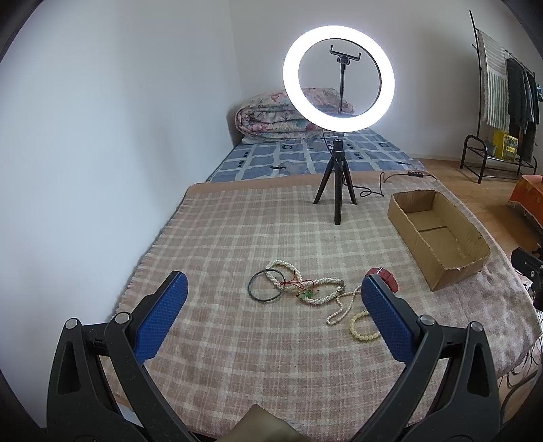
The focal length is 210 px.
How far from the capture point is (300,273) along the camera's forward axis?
0.388 metres

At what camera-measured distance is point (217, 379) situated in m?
0.227

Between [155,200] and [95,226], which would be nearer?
[95,226]

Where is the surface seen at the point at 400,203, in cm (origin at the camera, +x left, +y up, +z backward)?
(-33.3, 2.9, -46.9)

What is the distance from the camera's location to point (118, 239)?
1.289 feet

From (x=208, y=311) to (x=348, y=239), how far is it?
0.328 metres

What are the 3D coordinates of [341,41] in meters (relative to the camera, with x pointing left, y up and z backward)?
(-0.152, 0.381, -0.324)

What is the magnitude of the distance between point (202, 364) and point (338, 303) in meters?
0.244

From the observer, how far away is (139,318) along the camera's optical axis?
64 mm

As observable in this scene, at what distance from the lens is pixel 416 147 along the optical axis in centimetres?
162.4

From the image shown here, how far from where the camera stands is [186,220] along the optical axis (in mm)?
587

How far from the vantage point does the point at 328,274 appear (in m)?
0.375

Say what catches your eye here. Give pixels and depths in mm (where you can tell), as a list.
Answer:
- dark bangle [264, 286]
- black tripod [338, 190]: 492 mm
- cream bead bracelet [362, 327]
- red watch strap [387, 278]

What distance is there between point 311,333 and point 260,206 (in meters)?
0.394

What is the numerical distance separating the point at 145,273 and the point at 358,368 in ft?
1.545

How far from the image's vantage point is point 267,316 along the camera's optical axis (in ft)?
1.045

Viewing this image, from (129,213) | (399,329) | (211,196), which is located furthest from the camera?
(211,196)

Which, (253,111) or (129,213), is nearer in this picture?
(129,213)
